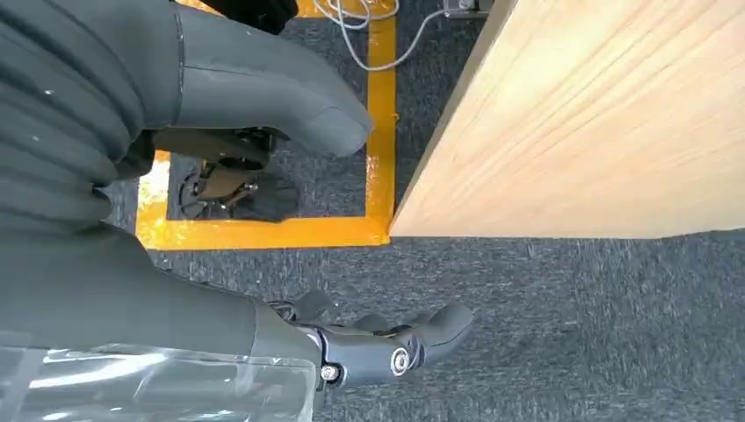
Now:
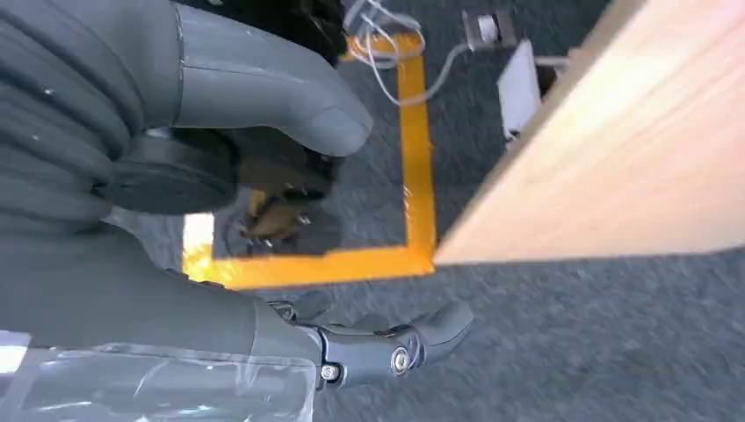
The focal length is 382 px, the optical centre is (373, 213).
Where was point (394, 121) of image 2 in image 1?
[362, 88]
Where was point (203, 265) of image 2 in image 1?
[157, 224]
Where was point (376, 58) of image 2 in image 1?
[346, 17]
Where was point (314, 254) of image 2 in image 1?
[271, 220]
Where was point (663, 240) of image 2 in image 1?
[609, 226]
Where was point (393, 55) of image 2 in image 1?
[364, 16]
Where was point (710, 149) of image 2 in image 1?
[628, 148]
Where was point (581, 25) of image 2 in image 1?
out of view
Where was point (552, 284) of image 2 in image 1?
[503, 261]
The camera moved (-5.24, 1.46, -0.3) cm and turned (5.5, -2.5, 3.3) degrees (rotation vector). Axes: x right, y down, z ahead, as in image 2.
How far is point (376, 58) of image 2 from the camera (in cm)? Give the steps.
Same point in image 1: (346, 17)
Lens distortion: small
With the camera's turn undone = (346, 17) rotated by (-5.5, 2.5, -3.3) degrees = (354, 63)
Parallax in x = 354 - 376 = -22 px
Pixels from centre = 354 - 373 = -19 px
Depth = (focal length * move right - pixels from centre * move ahead) / parallax = (382 * (-5.24) - (-19) * (-0.3)) / (-22) = (-2001.68 - 5.7) / (-22) = -2007.38 / (-22) = 91.2 cm
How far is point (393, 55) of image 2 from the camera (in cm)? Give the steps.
Same point in image 1: (364, 16)
Lens distortion: small
With the camera's turn undone = (364, 16) rotated by (-5.5, 2.5, -3.3) degrees = (371, 61)
Parallax in x = 371 - 393 = -22 px
Pixels from centre = 371 - 373 = -2 px
Depth = (focal length * move right - pixels from centre * move ahead) / parallax = (382 * (-5.24) - (-2) * (-0.3)) / (-22) = (-2001.68 - 0.6) / (-22) = -2002.28 / (-22) = 91.0 cm
